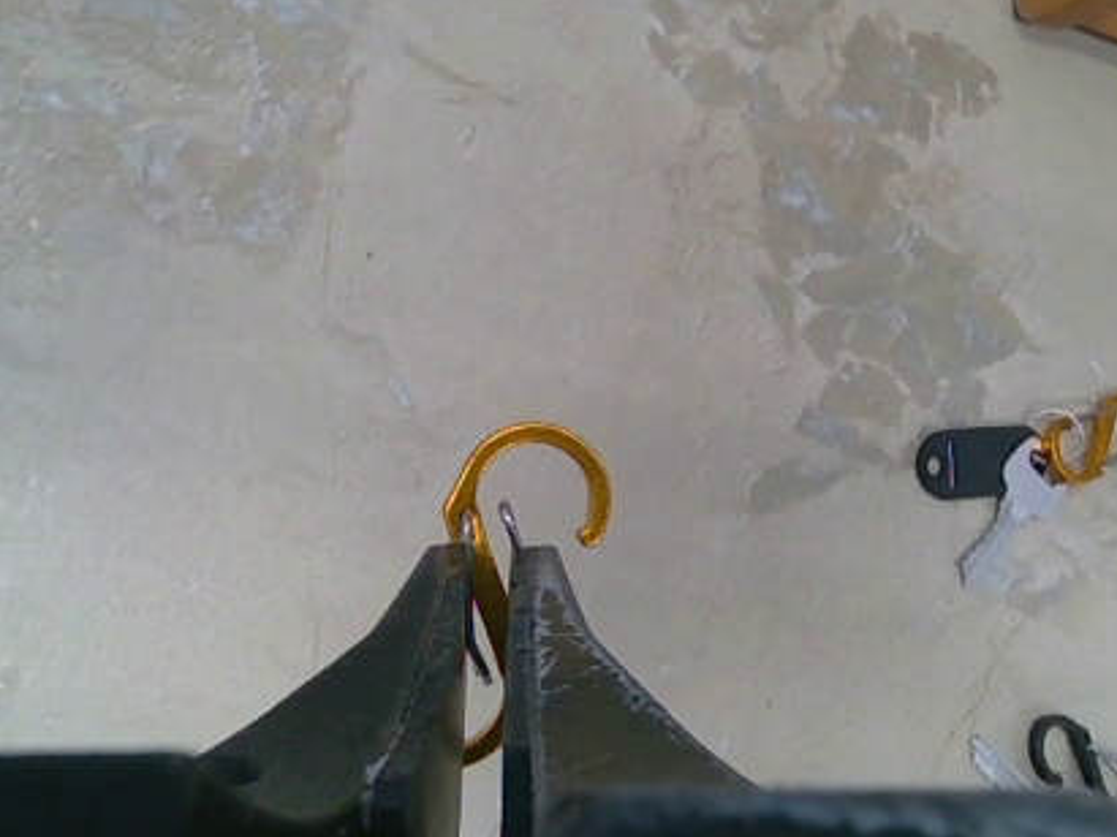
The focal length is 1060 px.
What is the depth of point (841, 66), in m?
0.336
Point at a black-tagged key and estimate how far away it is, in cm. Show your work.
Pixel: (960, 463)
Opposite edges: (975, 428), (975, 498)
Apparent size = 498 - 428 = 70 px
Real size: about 2.2 cm
Distance from the camera = focal length * real size / apparent size = 1060 * 2.2 / 70 = 33.3 cm
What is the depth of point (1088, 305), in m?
0.356
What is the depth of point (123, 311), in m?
0.263
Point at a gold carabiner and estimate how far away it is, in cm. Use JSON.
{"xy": [1099, 452], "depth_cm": 34.3}
